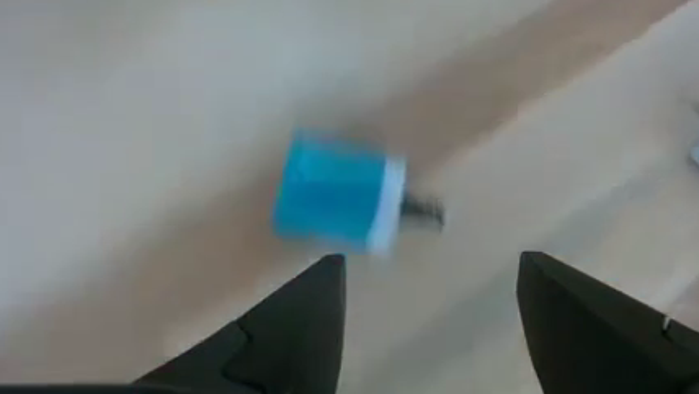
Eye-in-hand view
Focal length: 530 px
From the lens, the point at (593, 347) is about 0.07 m away.
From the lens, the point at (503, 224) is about 0.19 m away.
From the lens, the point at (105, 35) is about 0.17 m away.
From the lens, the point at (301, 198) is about 0.15 m away.
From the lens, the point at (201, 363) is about 0.06 m away.
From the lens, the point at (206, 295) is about 0.18 m away.
